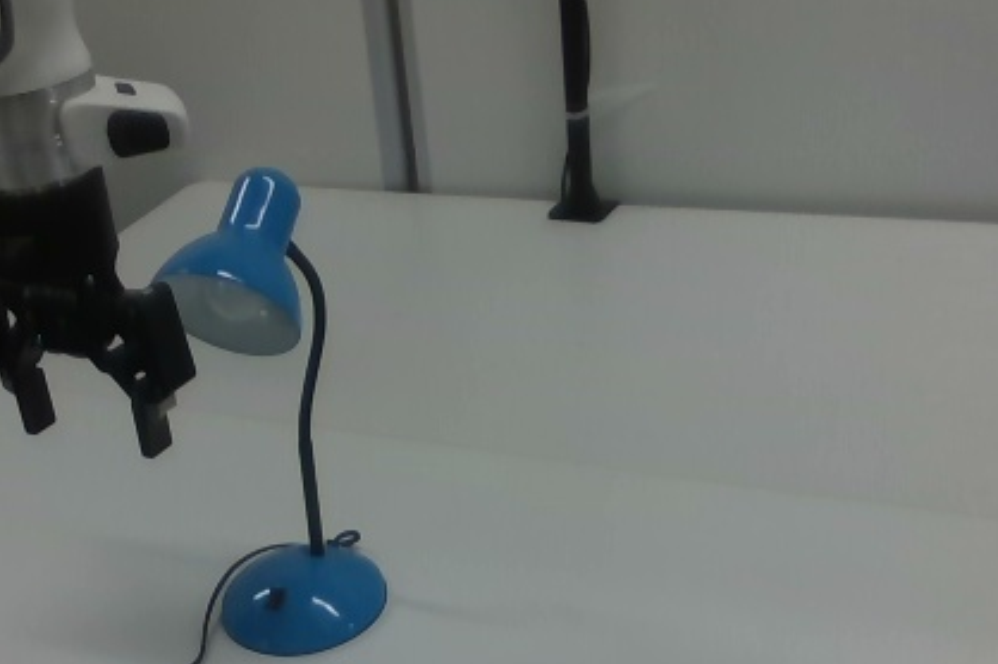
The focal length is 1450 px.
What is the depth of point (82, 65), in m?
0.75
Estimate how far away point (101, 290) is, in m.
0.80
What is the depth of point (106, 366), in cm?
81.4
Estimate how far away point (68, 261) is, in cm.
78.2
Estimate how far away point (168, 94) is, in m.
0.78
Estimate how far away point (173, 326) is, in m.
0.81
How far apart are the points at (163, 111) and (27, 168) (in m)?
0.08
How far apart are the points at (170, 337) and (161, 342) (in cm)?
0.8
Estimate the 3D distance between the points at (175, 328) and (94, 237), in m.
0.07
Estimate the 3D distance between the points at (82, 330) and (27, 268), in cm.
4.8
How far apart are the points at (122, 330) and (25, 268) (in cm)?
7.4
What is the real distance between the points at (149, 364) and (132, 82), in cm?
15.5
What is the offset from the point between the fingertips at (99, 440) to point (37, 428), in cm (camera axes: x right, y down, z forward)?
-4.1, -0.8, 1.5
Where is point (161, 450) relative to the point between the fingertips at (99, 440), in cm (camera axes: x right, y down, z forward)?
4.3, 0.7, -3.4
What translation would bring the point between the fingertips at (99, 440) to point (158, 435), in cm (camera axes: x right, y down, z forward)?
4.2, -0.1, -3.9
